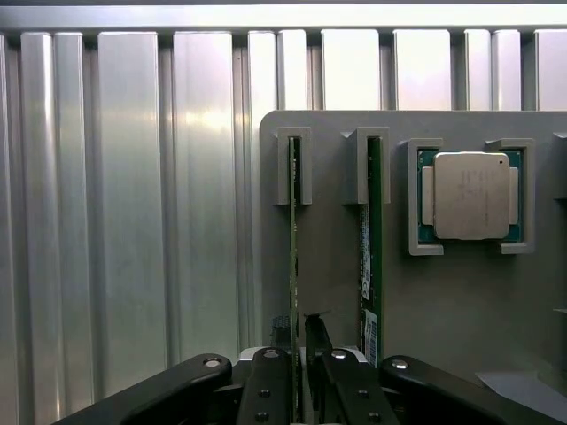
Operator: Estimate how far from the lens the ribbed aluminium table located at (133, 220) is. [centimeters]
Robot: Its depth is about 18.6 centimeters.
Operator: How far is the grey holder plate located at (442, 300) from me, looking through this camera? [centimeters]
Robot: It's about 18.4 centimeters away.
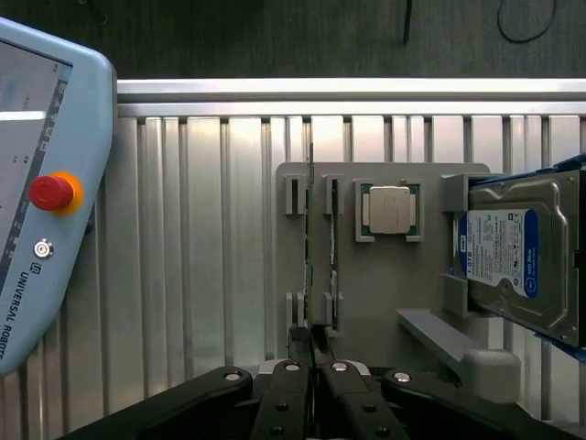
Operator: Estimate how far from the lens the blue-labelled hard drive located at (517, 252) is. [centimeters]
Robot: Its depth is about 24.9 centimeters.
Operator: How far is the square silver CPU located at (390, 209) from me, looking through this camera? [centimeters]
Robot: It's about 33.2 centimeters away.
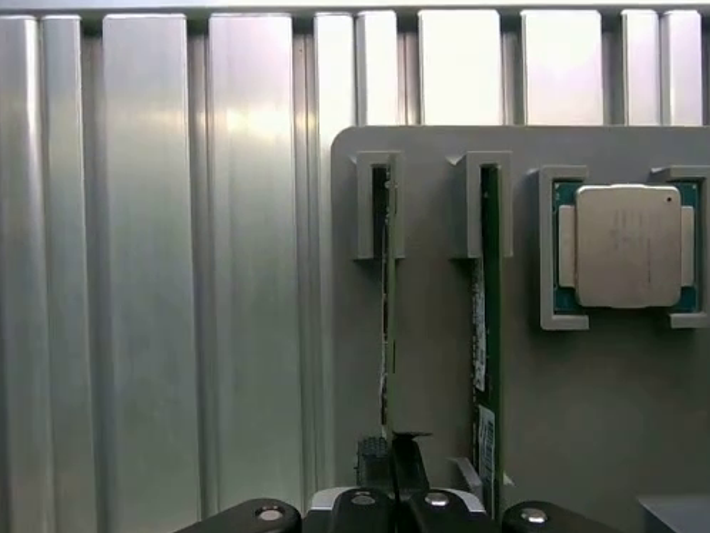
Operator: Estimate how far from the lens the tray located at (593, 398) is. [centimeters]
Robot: Its depth is about 20.8 centimeters.
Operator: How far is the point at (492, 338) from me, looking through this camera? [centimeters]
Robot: It's about 18.6 centimeters away.
